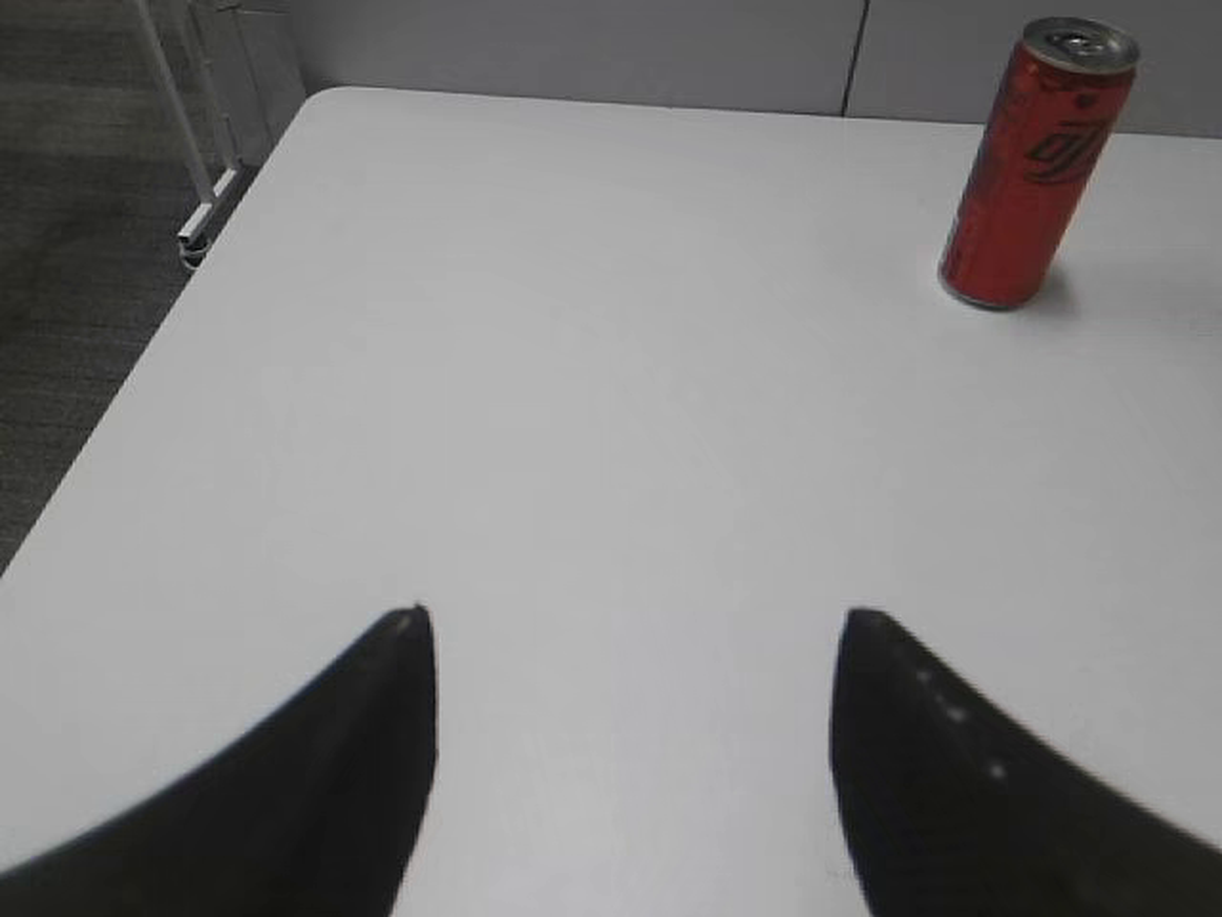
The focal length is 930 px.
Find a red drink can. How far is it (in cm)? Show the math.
Position in the image: (1072, 71)
Endpoints: (981, 141), (1086, 183)
Apparent size = sqrt((1086 - 981)^2 + (183 - 141)^2) = 113 px
Physical size ≈ 5.5 cm
Distance from the camera = focal length * physical size / apparent size = 930 * 5.5 / 113 = 45.3 cm
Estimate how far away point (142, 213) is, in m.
1.745
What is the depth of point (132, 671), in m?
0.379
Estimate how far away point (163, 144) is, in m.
1.899
